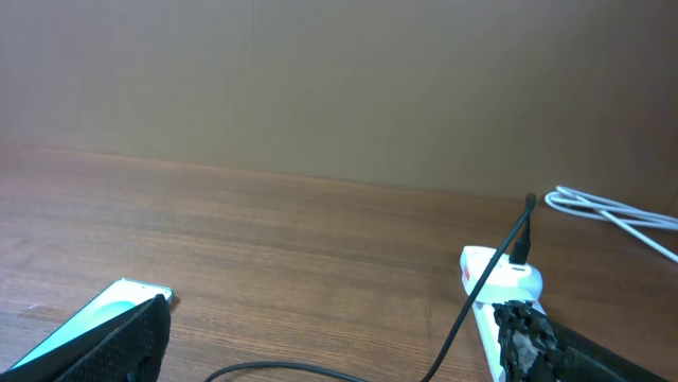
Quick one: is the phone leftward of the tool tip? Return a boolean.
True
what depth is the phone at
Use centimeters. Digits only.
34.0
